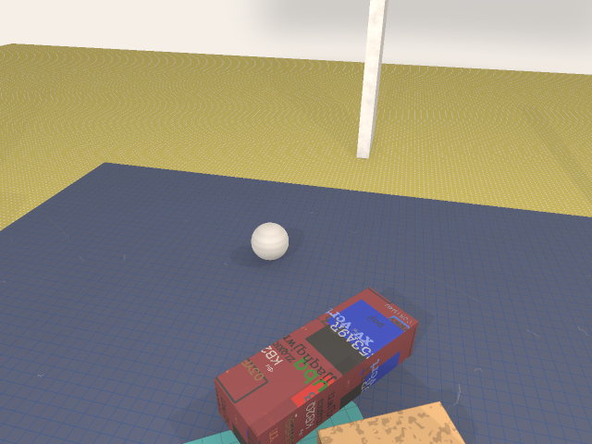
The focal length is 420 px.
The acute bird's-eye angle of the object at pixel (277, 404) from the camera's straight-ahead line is 52 degrees.
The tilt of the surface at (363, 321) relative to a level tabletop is 0 degrees.
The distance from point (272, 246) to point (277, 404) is 159 millimetres.
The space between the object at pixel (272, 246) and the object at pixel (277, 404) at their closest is 93 millimetres.
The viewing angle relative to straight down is 58 degrees.
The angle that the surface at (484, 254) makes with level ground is 0 degrees.
